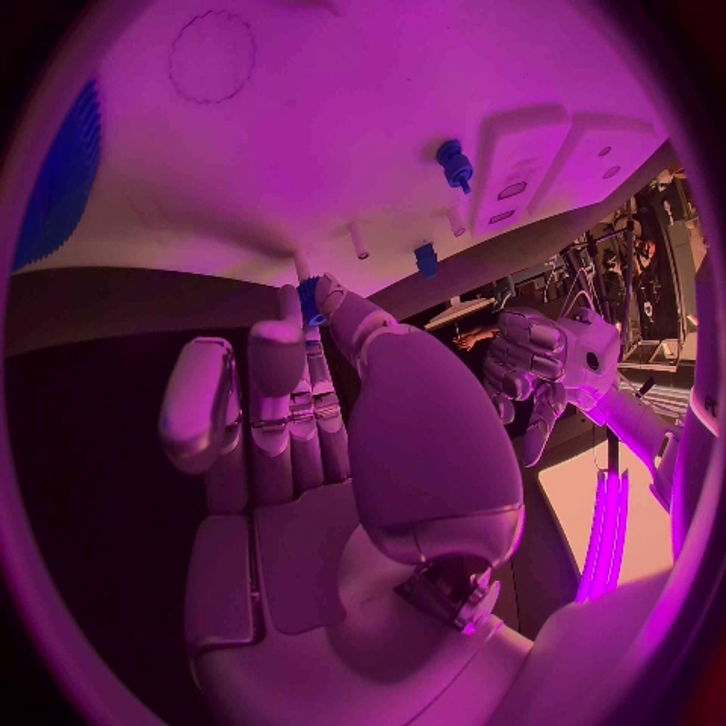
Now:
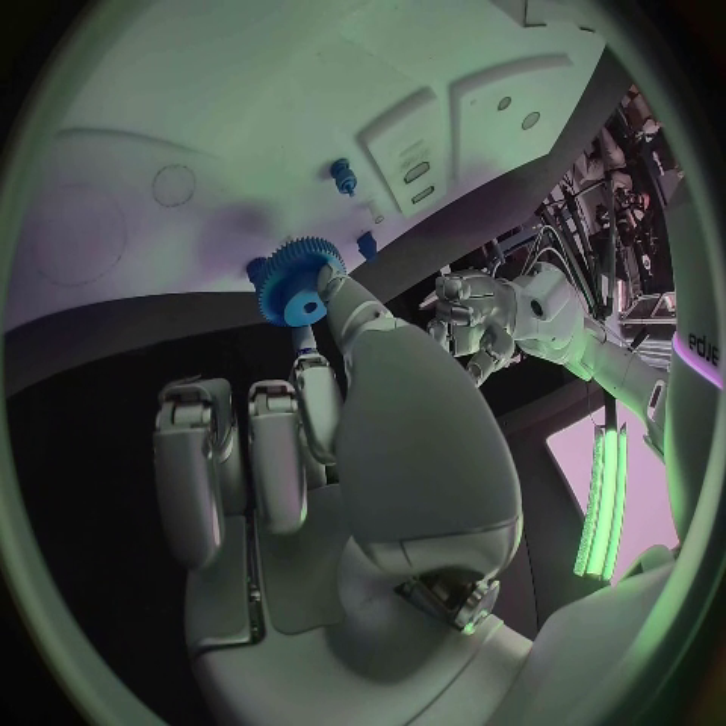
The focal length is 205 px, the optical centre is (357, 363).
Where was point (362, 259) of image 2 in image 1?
[410, 273]
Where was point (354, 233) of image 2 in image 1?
[415, 242]
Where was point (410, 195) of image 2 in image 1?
[492, 214]
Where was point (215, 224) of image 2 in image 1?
[260, 167]
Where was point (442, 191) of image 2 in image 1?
[516, 218]
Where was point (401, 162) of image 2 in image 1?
[509, 173]
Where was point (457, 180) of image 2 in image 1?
[532, 211]
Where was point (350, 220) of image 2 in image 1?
[420, 225]
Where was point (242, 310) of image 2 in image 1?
[258, 310]
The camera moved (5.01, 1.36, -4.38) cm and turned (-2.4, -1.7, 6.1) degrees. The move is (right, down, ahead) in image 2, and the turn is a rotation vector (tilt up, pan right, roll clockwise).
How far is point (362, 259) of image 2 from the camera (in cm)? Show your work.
Same point in image 1: (410, 273)
Lens distortion: too large to triangulate
Estimated depth ≈ 27.6 cm
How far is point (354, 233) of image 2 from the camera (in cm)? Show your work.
Same point in image 1: (415, 242)
Lens distortion: too large to triangulate
Estimated depth ≈ 20.4 cm
